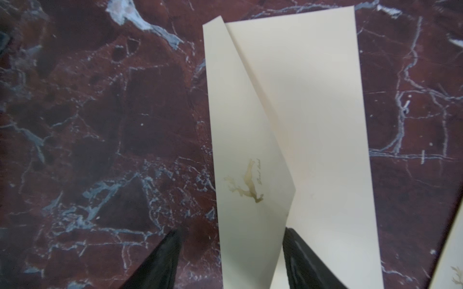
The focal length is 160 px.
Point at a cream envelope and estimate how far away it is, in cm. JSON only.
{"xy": [283, 67], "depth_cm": 11.8}
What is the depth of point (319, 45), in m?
0.118
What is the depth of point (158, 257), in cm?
7.1
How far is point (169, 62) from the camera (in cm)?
12.2
